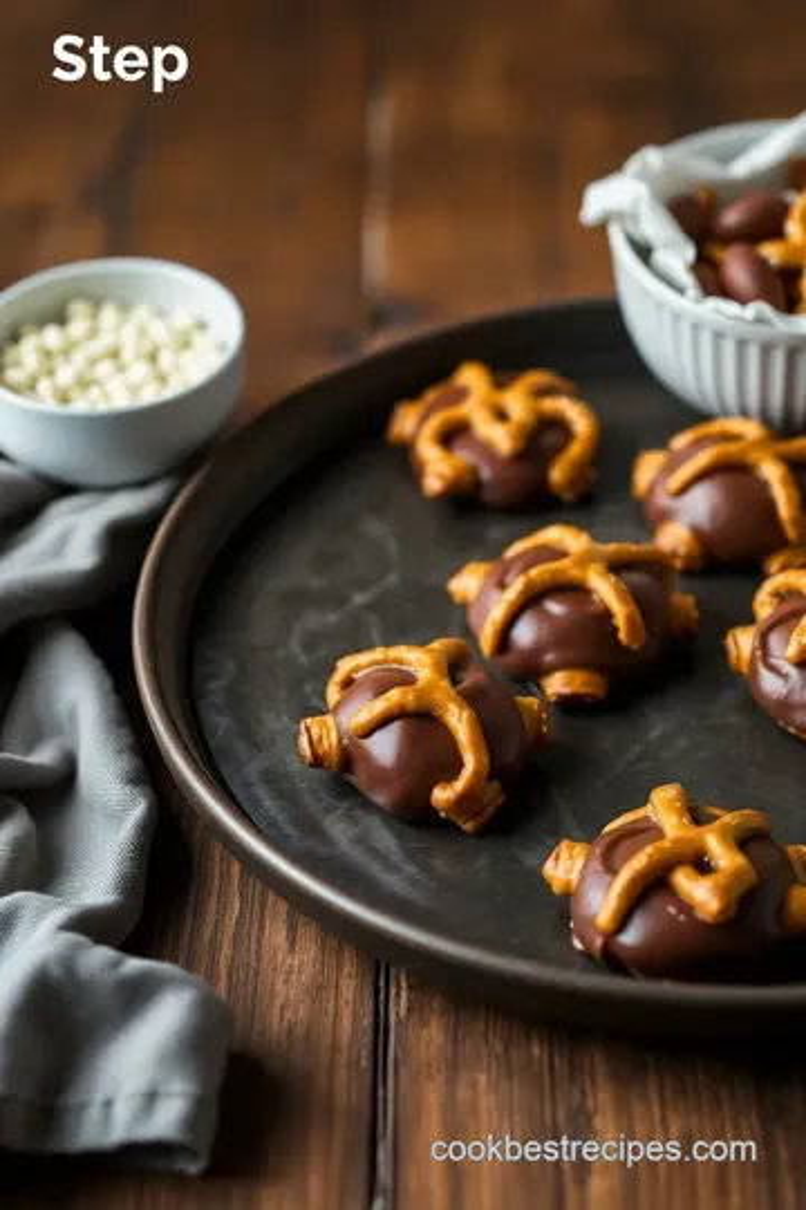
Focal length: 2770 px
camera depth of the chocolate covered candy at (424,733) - 496 millimetres
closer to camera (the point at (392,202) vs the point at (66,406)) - the point at (66,406)
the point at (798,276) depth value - 561 millimetres
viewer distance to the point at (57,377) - 576 millimetres
